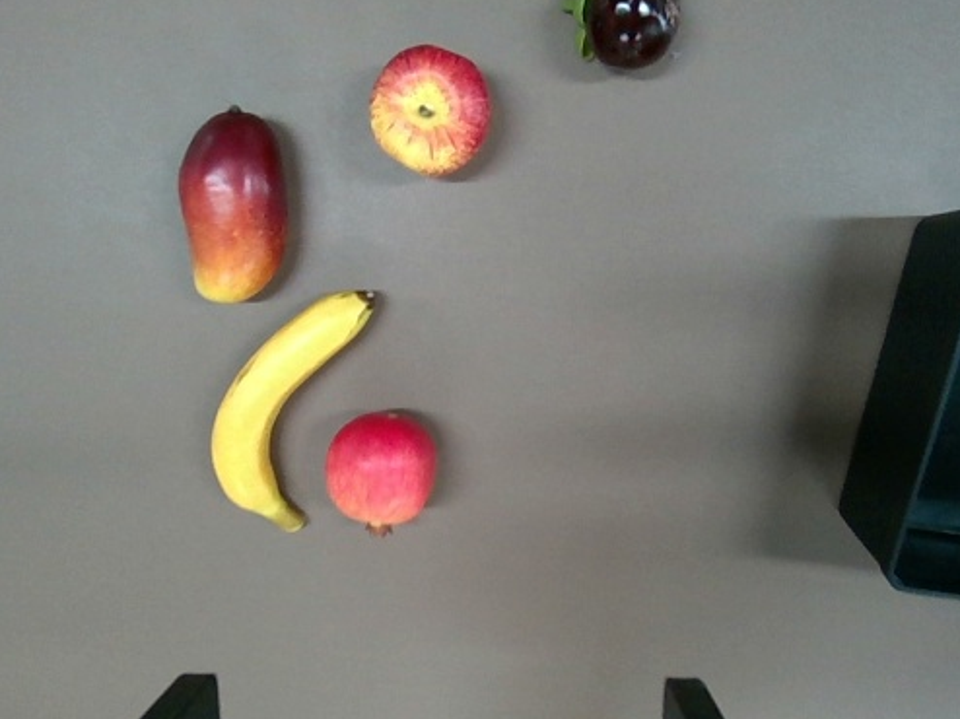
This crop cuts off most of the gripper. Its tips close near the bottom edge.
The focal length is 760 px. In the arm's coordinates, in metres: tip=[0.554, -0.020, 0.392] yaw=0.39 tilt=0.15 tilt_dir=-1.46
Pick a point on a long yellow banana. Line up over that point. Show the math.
Long yellow banana: pixel (323, 327)
Going straight down, the gripper lands at: (495, 393)
Error right in the image: about -0.114 m
Error up in the image: about 0.053 m
Image right, in the arm's axes = (cos(yaw), sin(yaw)) = (cos(0.39), sin(0.39)) = (0.925, 0.380)
Image up, in the arm's axes = (-sin(yaw), cos(yaw)) = (-0.380, 0.925)
Move = error right * image right + error up * image up = -0.114 * (0.925, 0.380) + 0.053 * (-0.380, 0.925) = (-0.126, 0.006) m
Target = tip + move = (0.554, -0.020) + (-0.126, 0.006) = (0.428, -0.014) m
Length of the move = sqrt((-0.126)^2 + 0.006^2) = 0.126 m
Lined up before the move (within 0.02 m)? 0.126 >= 0.02, so no
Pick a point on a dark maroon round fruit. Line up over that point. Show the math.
Dark maroon round fruit: pixel (634, 4)
Going straight down, the gripper lands at: (495, 393)
Error right in the image: about 0.088 m
Error up in the image: about 0.240 m
Image right, in the arm's axes = (cos(yaw), sin(yaw)) = (cos(0.39), sin(0.39)) = (0.925, 0.380)
Image up, in the arm's axes = (-sin(yaw), cos(yaw)) = (-0.380, 0.925)
Move = error right * image right + error up * image up = 0.088 * (0.925, 0.380) + 0.240 * (-0.380, 0.925) = (-0.010, 0.255) m
Target = tip + move = (0.554, -0.020) + (-0.010, 0.255) = (0.544, 0.235) m
Length of the move = sqrt((-0.010)^2 + 0.255^2) = 0.255 m
Lined up before the move (within 0.02 m)? 0.255 >= 0.02, so no
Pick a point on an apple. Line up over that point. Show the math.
Apple: pixel (428, 98)
Going straight down, the gripper lands at: (495, 393)
Error right in the image: about -0.034 m
Error up in the image: about 0.190 m
Image right, in the arm's axes = (cos(yaw), sin(yaw)) = (cos(0.39), sin(0.39)) = (0.925, 0.380)
Image up, in the arm's axes = (-sin(yaw), cos(yaw)) = (-0.380, 0.925)
Move = error right * image right + error up * image up = -0.034 * (0.925, 0.380) + 0.190 * (-0.380, 0.925) = (-0.104, 0.163) m
Target = tip + move = (0.554, -0.020) + (-0.104, 0.163) = (0.450, 0.143) m
Length of the move = sqrt((-0.104)^2 + 0.163^2) = 0.193 m
Lined up before the move (within 0.02 m)? 0.193 >= 0.02, so no
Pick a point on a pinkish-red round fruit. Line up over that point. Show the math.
Pinkish-red round fruit: pixel (379, 457)
Going straight down, the gripper lands at: (495, 393)
Error right in the image: about -0.076 m
Error up in the image: about -0.030 m
Image right, in the arm's axes = (cos(yaw), sin(yaw)) = (cos(0.39), sin(0.39)) = (0.925, 0.380)
Image up, in the arm's axes = (-sin(yaw), cos(yaw)) = (-0.380, 0.925)
Move = error right * image right + error up * image up = -0.076 * (0.925, 0.380) + (-0.030) * (-0.380, 0.925) = (-0.059, -0.057) m
Target = tip + move = (0.554, -0.020) + (-0.059, -0.057) = (0.495, -0.077) m
Length of the move = sqrt((-0.059)^2 + (-0.057)^2) = 0.082 m
Lined up before the move (within 0.02 m)? 0.082 >= 0.02, so no
